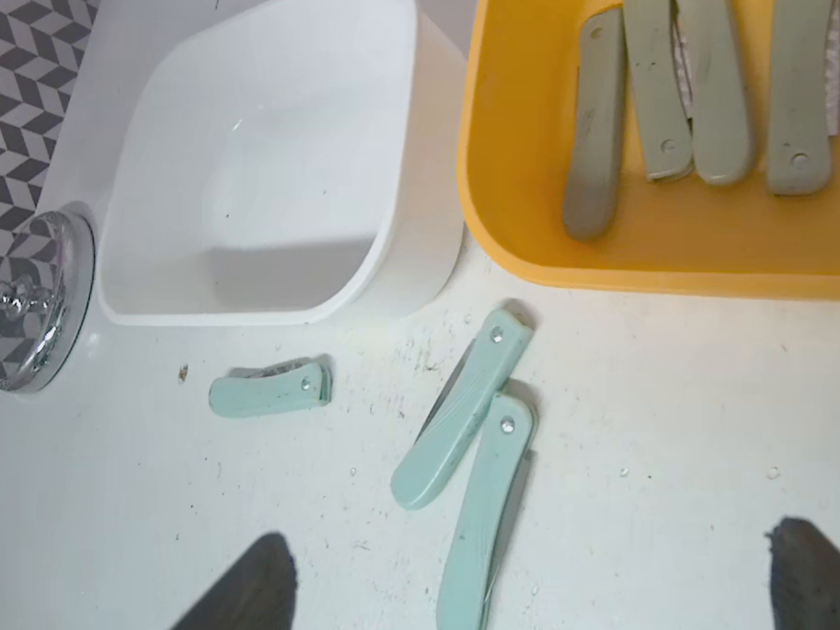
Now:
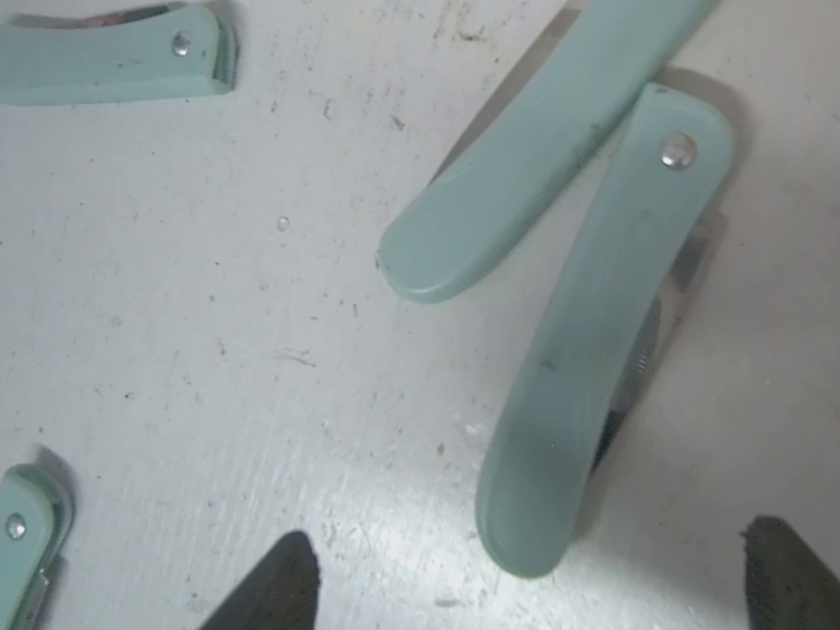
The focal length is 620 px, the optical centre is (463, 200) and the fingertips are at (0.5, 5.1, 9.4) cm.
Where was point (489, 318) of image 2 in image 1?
[444, 515]
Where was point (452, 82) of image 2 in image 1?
[423, 392]
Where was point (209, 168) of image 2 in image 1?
[319, 444]
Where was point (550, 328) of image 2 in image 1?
[461, 518]
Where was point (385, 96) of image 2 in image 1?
[396, 401]
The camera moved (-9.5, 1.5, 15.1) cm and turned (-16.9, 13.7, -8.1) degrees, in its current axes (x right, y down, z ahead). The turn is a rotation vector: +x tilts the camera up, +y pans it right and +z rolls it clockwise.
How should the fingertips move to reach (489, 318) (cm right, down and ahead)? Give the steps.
Same point in image 1: (444, 515)
Lens distortion: small
With the camera's turn undone = (444, 515) rotated by (16.9, -13.7, 8.1) degrees = (270, 302)
Disparity in x = 270 - 489 = -219 px
Pixels from centre = 270 - 463 = -193 px
Depth = (focal length * move right - pixels from centre * move ahead) / disparity = (620 * (-9.5) - (-193) * 15.1) / (-219) = (-5890 - (-2914.3)) / (-219) = -2975.7 / (-219) = 13.6 cm
Right of the camera ~ 0.6 cm
Down from the camera ~ 2.4 cm
From the fingertips = (right, down, depth) - fingertips = (0.6, 2.4, 13.6) - (0.5, 5.1, 9.4) = (0.1, -2.7, 4.2) cm
Between the fingers? no
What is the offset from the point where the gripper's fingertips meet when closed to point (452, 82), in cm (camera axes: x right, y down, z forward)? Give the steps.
Same point in image 1: (423, 392)
Lens distortion: small
With the camera's turn undone = (423, 392) rotated by (16.9, -13.7, 8.1) degrees = (259, 189)
Disparity in x = 259 - 452 = -193 px
Pixels from centre = 259 - 463 = -204 px
Depth = (focal length * move right - pixels from centre * move ahead) / disparity = (620 * (-9.5) - (-204) * 15.1) / (-193) = (-5890 - (-3080.4)) / (-193) = -2809.6 / (-193) = 14.6 cm
Right of the camera ~ -0.3 cm
Down from the camera ~ -2.6 cm
From the fingertips = (right, down, depth) - fingertips = (-0.3, -2.6, 14.6) - (0.5, 5.1, 9.4) = (-0.8, -7.7, 5.2) cm
Between the fingers? no
